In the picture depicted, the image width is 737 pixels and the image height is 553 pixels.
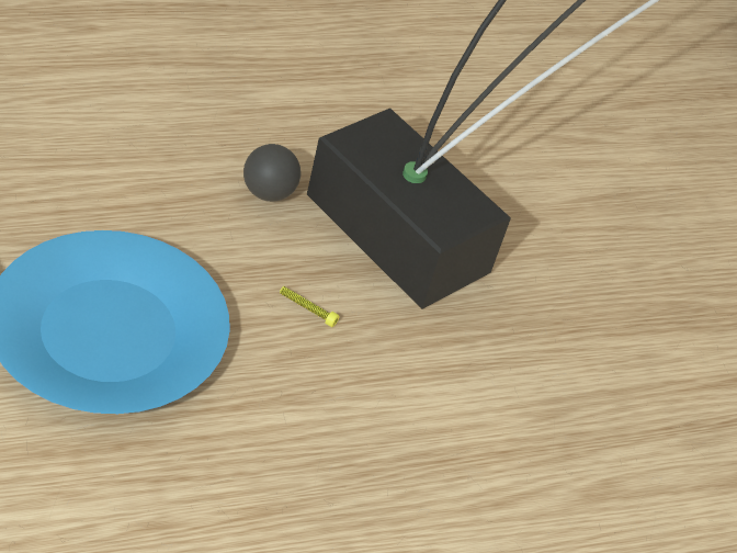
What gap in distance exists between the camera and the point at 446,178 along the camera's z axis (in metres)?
0.942

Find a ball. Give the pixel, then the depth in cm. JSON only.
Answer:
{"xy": [272, 172], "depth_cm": 95.0}

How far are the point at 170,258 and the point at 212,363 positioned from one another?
0.298 feet

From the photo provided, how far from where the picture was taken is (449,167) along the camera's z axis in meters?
0.950

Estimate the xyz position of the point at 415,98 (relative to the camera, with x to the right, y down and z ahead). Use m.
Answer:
(0.036, -0.138, 1.086)

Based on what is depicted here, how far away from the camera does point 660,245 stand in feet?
3.359

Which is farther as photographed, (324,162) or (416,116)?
(416,116)

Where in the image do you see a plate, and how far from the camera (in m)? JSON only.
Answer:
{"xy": [108, 322], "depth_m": 0.873}

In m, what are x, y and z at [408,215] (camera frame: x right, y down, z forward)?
(0.026, -0.039, 0.911)

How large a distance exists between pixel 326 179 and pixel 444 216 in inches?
3.72

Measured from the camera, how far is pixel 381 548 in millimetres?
804

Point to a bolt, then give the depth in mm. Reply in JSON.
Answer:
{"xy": [310, 306], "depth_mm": 911}

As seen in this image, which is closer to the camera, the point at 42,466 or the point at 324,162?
the point at 42,466

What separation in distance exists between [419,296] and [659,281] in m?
0.185

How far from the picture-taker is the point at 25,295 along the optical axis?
34.11 inches

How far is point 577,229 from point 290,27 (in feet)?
0.940

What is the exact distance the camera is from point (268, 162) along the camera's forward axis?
3.119ft

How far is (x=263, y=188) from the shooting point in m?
0.954

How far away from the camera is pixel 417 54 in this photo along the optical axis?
1.124 metres
